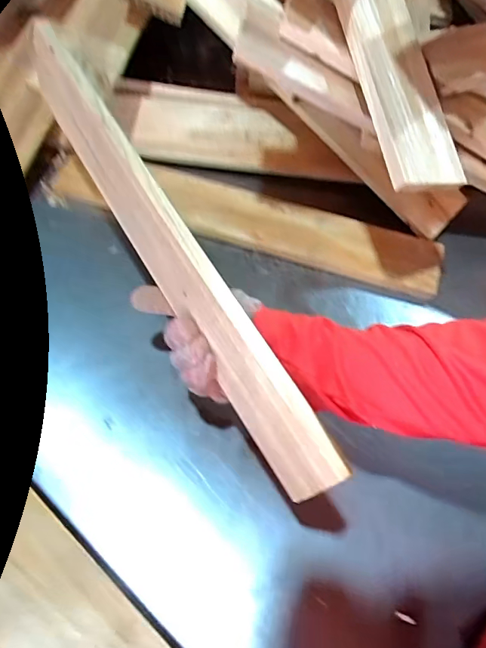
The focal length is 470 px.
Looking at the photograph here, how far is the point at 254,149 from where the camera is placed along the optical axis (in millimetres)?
616

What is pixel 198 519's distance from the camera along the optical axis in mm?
416

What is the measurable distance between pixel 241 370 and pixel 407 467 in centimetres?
21.6

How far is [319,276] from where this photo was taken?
555mm

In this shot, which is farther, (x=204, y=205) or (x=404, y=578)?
(x=204, y=205)

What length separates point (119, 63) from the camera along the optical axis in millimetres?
590

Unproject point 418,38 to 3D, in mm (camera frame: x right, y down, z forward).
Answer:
(178, -290, 474)

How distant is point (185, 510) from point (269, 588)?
9.7 centimetres

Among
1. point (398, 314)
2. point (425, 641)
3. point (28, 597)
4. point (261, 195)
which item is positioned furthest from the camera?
point (261, 195)

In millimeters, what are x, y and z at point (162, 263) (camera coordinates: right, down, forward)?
(-68, -52, 396)

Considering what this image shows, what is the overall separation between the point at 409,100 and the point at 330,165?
0.573 feet

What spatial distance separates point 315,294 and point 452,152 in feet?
0.654

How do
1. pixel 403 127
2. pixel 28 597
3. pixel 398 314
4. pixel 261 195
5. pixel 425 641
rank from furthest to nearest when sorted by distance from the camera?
pixel 261 195 > pixel 398 314 > pixel 403 127 > pixel 425 641 > pixel 28 597

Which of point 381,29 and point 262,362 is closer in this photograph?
point 262,362

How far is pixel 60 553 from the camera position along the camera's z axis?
1.031ft

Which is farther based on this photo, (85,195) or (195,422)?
(85,195)

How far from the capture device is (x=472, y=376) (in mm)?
308

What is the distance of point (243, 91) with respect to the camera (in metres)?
0.655

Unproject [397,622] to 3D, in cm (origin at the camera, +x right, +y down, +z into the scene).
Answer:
(12.7, 24.5, 38.2)

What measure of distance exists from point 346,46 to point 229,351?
1.058 feet

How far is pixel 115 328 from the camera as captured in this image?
51.1 centimetres

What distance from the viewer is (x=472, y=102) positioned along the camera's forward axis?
0.510 m
